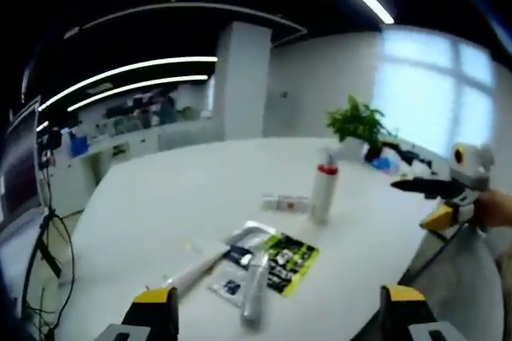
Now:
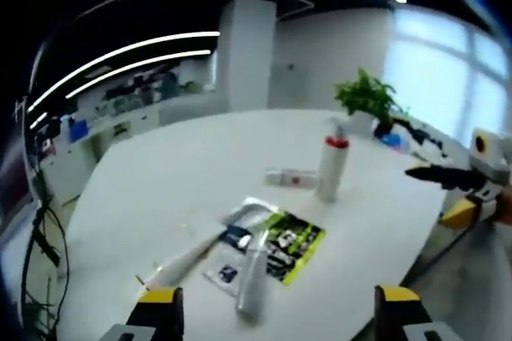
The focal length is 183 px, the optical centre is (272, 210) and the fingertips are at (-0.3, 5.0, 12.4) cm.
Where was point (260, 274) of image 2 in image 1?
[262, 287]
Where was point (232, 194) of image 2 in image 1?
[232, 218]
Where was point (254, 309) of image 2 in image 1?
[258, 317]
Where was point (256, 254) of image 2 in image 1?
[259, 268]
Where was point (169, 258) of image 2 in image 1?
[176, 272]
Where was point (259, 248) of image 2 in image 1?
[262, 264]
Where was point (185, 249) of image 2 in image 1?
[191, 266]
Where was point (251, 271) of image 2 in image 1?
[255, 284]
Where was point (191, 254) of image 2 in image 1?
[197, 270]
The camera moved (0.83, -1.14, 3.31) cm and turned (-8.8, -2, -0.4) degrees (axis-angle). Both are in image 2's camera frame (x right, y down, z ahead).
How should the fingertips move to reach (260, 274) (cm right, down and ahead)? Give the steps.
In image 1: (262, 287)
Lens distortion: too large to triangulate
Depth by eye ≈ 20.6 cm
Right of the camera ≈ -1.5 cm
Down from the camera ≈ 7.5 cm
Offset = (right, down, depth) - fingertips = (-1.5, 7.5, 20.6) - (-0.3, 5.0, 12.4) = (-1.2, 2.5, 8.2) cm
Would the fingertips close on that exact spot? no
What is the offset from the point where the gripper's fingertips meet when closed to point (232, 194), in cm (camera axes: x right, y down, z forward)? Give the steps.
In image 1: (232, 218)
Lens distortion: small
Corrected for the turn = (232, 218) rotated by (8.8, 2, 0.4) degrees = (239, 190)
Shift in x = 239 - 232 = 7 px, too small to triangulate
Depth by eye ≈ 36.7 cm
Right of the camera ≈ -8.2 cm
Down from the camera ≈ -3.5 cm
Offset = (right, down, depth) - fingertips = (-8.2, -3.5, 36.7) - (-0.3, 5.0, 12.4) = (-7.9, -8.5, 24.3) cm
Would the fingertips close on that exact spot? no
